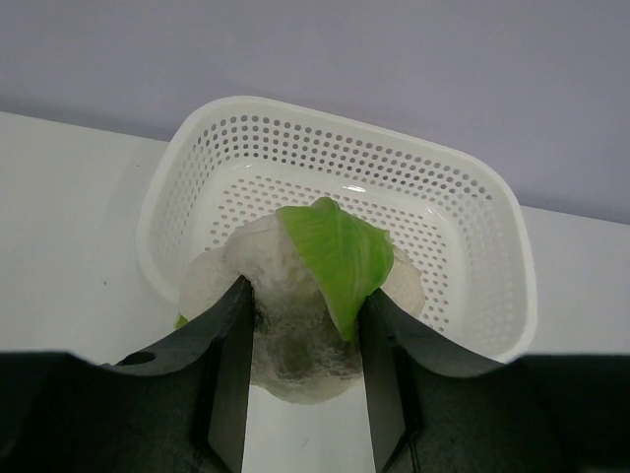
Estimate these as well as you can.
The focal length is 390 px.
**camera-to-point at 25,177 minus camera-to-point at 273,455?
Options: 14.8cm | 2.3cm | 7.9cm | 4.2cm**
7.9cm

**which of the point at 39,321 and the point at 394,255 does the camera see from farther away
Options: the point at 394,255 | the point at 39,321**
the point at 39,321

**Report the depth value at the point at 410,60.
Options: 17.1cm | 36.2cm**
36.2cm

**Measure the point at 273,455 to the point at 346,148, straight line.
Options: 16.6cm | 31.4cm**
31.4cm

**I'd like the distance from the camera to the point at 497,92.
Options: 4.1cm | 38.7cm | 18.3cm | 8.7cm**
38.7cm

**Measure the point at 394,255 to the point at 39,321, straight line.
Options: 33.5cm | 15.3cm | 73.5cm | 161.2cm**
33.5cm

